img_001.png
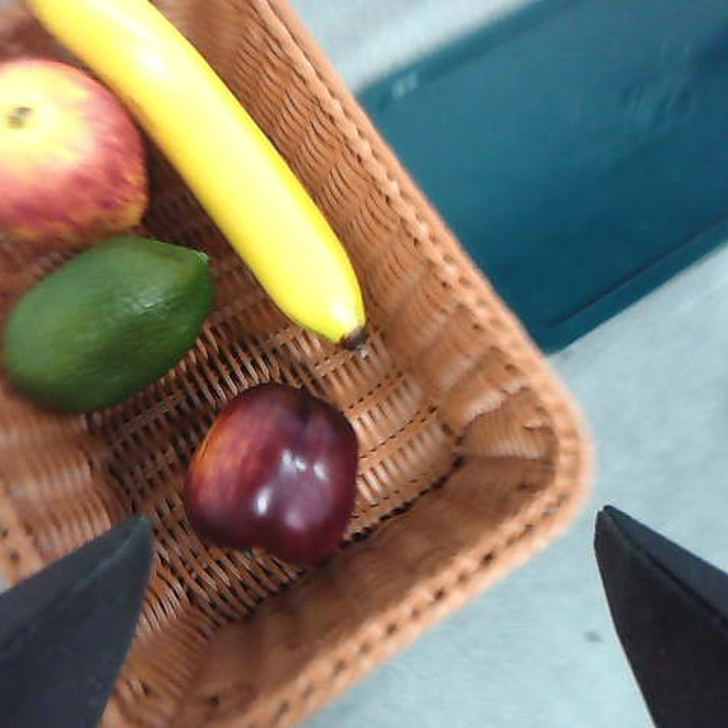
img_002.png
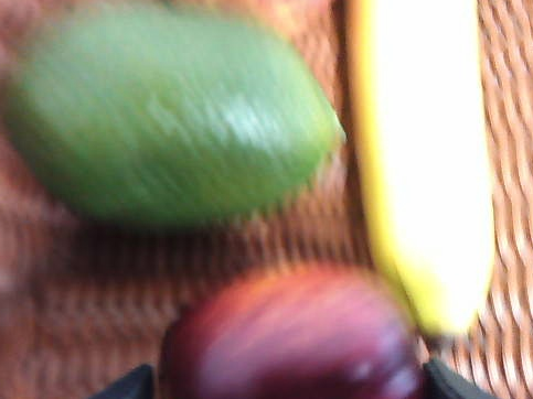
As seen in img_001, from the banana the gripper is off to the right.
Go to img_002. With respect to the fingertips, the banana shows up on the right side of the frame.
